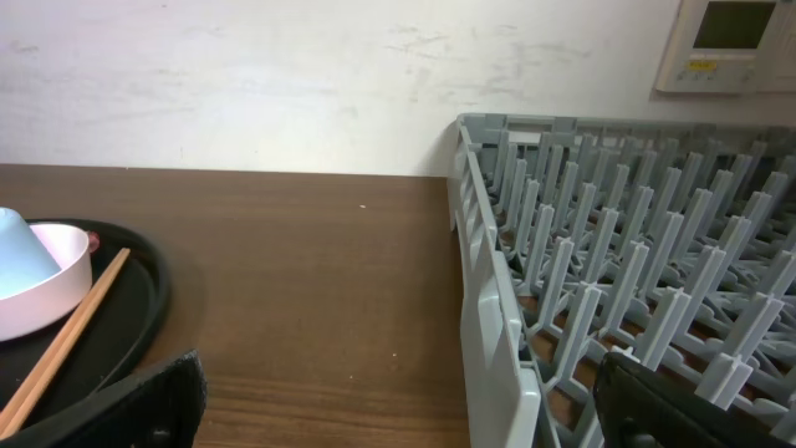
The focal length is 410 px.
Could you work out how far sideways the hand needs to shift to line up with the chopstick, in inches?
10.2 inches left

is the dishwasher rack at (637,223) more right than the gripper fingers
Yes or no?
yes

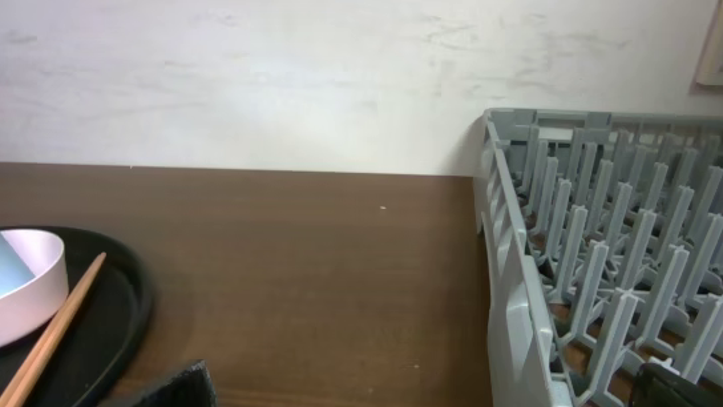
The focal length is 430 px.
Could you work out how far sideways the hand needs to shift to line up with the dishwasher rack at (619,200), in inches?
6.9 inches right

is the chopstick more right than the gripper fingers
Yes or no?
no

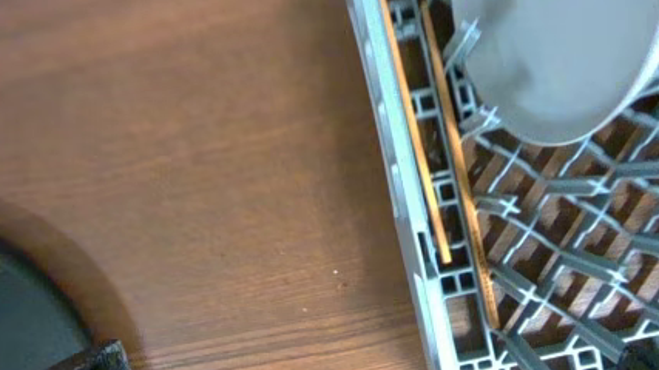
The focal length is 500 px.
Could you work out how far sideways the hand needs to shift to line up with the dishwasher rack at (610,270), in inches?
5.7 inches right

